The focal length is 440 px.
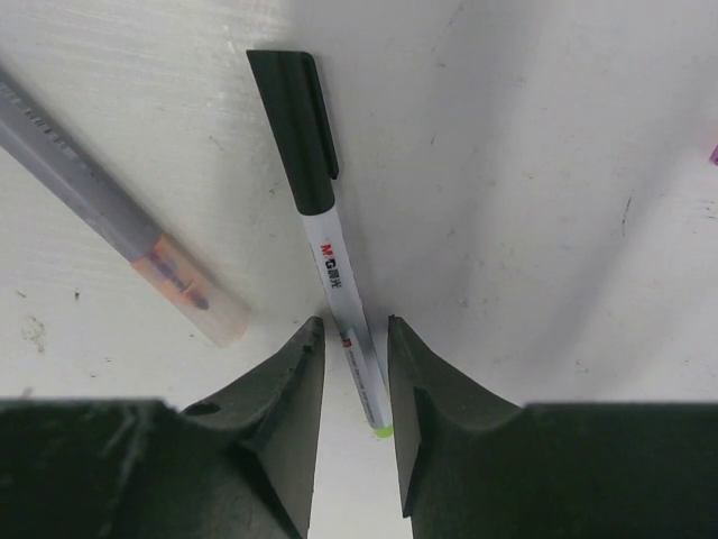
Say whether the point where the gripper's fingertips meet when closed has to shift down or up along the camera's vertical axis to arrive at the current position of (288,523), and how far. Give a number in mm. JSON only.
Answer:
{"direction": "down", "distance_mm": 29}

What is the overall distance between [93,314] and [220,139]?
78 millimetres

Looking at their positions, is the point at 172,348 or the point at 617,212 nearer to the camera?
the point at 617,212

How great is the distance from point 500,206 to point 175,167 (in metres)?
0.094

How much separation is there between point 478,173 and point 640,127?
4.5cm

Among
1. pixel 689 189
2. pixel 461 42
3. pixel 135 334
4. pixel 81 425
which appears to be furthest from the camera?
pixel 135 334

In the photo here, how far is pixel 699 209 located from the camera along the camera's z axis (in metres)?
0.133

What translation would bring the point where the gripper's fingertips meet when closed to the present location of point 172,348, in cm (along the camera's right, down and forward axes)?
(-6.6, 0.9, 0.5)

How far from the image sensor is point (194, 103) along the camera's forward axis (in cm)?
11.1

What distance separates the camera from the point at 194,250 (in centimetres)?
13.4

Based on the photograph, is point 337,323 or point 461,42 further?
point 337,323

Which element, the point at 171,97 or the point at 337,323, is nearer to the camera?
the point at 171,97

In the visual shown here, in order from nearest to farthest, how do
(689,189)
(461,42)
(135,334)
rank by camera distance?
(461,42) → (689,189) → (135,334)

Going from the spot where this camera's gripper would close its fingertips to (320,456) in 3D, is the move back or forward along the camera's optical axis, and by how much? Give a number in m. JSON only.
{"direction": "forward", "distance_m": 0.043}

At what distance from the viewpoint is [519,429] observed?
0.037 metres

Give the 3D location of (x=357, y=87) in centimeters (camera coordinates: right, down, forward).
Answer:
(-0.1, -4.7, 11.0)

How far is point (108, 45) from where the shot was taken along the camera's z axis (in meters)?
0.103

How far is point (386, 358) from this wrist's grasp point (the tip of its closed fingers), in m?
0.022

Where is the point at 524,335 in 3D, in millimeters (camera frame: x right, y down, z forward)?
(60, 23, 159)

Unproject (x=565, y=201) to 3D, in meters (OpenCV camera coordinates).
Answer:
(0.062, -0.021, 0.130)

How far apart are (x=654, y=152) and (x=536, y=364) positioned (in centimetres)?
8.4

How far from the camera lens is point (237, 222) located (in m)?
0.129

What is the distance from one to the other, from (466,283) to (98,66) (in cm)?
11.9

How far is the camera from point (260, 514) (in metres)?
0.064

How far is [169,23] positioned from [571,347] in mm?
163

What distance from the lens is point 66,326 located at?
147 mm

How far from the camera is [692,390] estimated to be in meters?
0.179
